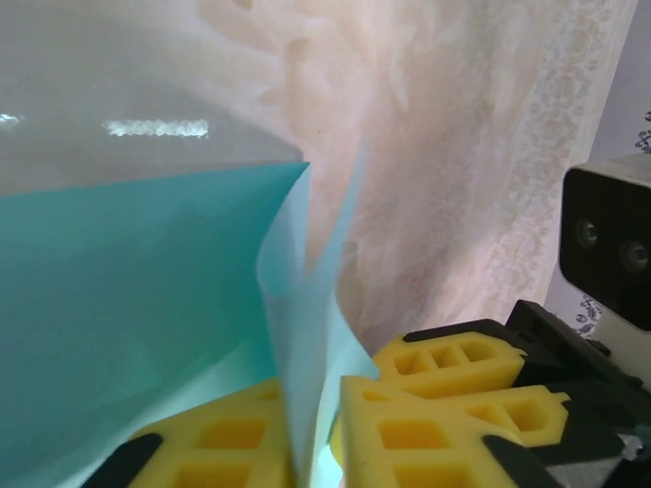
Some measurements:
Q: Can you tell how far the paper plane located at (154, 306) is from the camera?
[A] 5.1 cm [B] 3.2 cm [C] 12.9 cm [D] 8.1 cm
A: D
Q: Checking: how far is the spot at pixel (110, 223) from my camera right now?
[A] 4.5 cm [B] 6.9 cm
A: B
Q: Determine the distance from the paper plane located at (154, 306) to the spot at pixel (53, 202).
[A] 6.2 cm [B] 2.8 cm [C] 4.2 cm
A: B
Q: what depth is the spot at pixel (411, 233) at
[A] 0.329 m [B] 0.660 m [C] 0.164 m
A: C
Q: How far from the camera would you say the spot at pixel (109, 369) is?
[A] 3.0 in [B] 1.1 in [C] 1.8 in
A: A
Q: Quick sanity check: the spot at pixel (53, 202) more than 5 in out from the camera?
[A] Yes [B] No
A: B
